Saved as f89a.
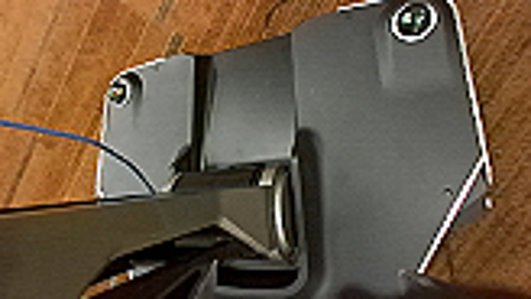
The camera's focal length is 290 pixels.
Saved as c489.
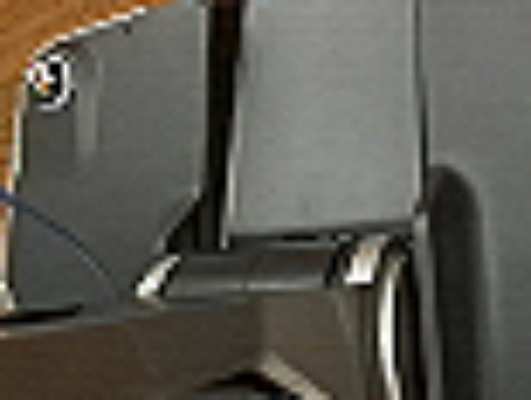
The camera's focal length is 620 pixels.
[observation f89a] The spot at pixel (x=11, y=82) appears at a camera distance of 1144 mm.
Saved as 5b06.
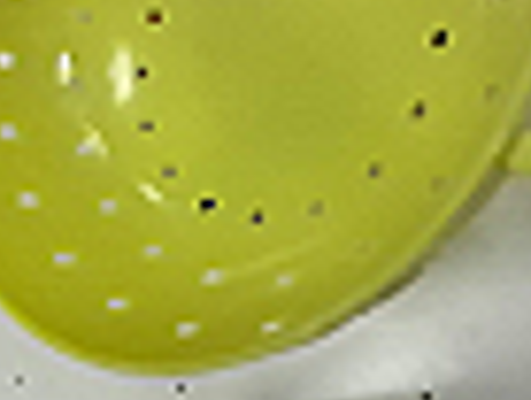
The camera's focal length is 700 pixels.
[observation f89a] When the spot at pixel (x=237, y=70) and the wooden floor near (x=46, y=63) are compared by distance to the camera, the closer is the spot at pixel (x=237, y=70).
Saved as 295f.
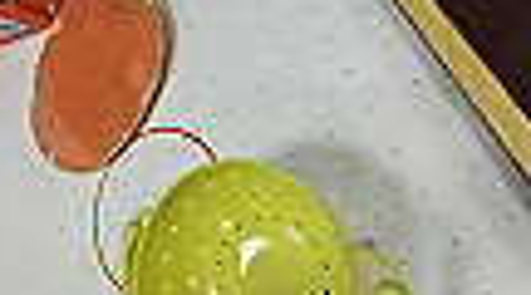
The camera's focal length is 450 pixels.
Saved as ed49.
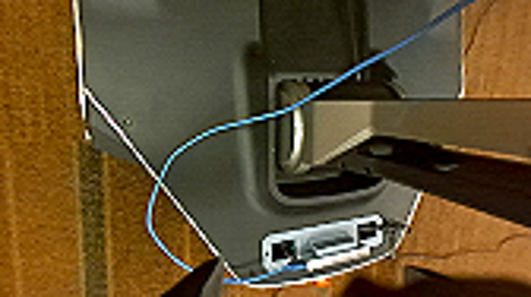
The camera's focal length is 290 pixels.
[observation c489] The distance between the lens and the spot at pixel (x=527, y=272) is 388 mm.
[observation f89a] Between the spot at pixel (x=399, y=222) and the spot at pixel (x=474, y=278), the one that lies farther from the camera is the spot at pixel (x=474, y=278).
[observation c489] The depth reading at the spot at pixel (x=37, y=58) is 642 mm.
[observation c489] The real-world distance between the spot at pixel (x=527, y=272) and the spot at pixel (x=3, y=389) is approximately 317 mm.
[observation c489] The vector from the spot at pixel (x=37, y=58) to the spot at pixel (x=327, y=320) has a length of 453 mm.
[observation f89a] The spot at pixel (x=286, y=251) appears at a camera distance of 369 mm.
